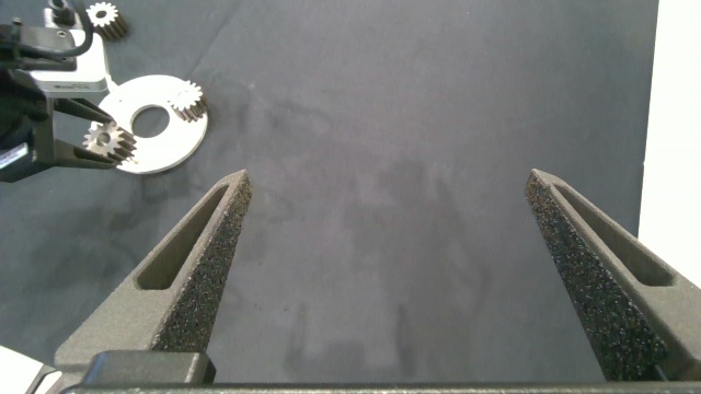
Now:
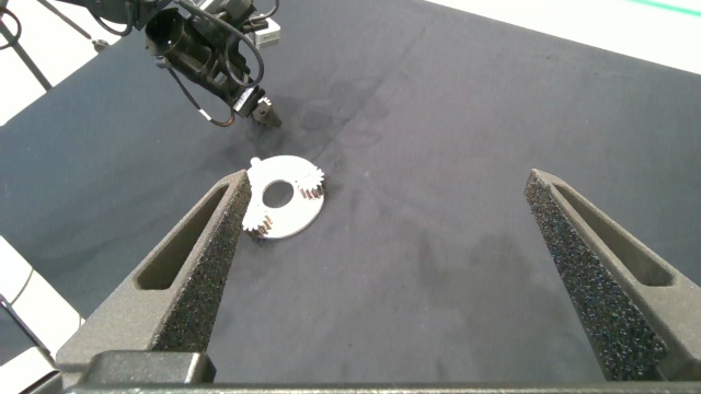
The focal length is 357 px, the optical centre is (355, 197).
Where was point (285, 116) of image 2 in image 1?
[142, 25]
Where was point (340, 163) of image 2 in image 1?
[219, 76]
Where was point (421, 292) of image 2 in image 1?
[326, 198]
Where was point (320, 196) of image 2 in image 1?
[202, 115]
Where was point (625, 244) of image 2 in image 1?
on the gripper
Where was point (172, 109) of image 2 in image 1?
out of view
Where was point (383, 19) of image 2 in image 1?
out of view
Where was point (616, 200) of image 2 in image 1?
[496, 86]
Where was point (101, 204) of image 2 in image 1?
out of view
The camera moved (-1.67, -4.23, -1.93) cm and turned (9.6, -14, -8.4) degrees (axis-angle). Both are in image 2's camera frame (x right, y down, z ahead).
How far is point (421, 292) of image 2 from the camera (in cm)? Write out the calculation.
Same point in image 1: (326, 198)
Lens distortion: small
Corrected for the turn = (326, 198) rotated by (-9.6, 14, 8.4) degrees = (410, 261)
Shift in y = 261 - 292 = -31 px
Pixels from centre = 261 - 197 = 64 px
Depth = (focal length * move down - pixels from centre * move ahead) / shift = (357 * (-4.23) - 64 * (-1.93)) / (-31) = (-1510.11 - (-123.52)) / (-31) = -1386.59 / (-31) = 44.7 cm
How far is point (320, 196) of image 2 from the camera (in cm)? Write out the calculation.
Same point in image 1: (202, 115)
Lens distortion: small
Corrected for the turn = (202, 115) rotated by (-9.6, 14, 8.4) degrees = (308, 166)
Shift in y = 166 - 196 = -30 px
Pixels from centre = 166 - 197 = -31 px
Depth = (focal length * move down - pixels from centre * move ahead) / shift = (357 * (-4.23) - (-31) * (-1.93)) / (-30) = (-1510.11 - 59.83) / (-30) = -1569.94 / (-30) = 52.3 cm
